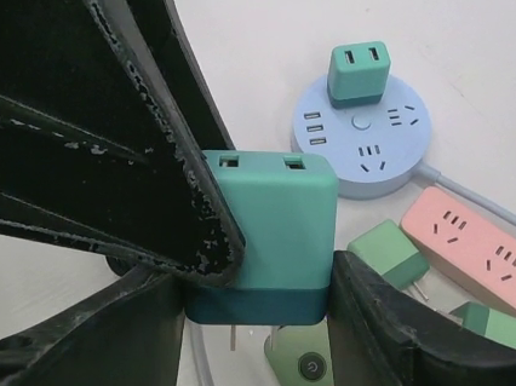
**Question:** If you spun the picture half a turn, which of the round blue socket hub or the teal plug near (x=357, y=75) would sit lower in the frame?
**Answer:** The teal plug.

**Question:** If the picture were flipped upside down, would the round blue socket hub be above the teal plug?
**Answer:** Yes.

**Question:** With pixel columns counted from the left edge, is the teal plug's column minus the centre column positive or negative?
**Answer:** Positive.

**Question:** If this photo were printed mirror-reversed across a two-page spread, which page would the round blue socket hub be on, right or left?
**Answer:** Left.

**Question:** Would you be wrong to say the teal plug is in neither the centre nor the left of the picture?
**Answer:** No.

